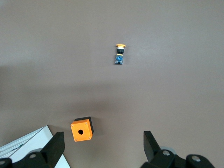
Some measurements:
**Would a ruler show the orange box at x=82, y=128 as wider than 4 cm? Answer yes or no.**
Yes.

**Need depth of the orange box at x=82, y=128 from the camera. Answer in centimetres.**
55.2 cm.

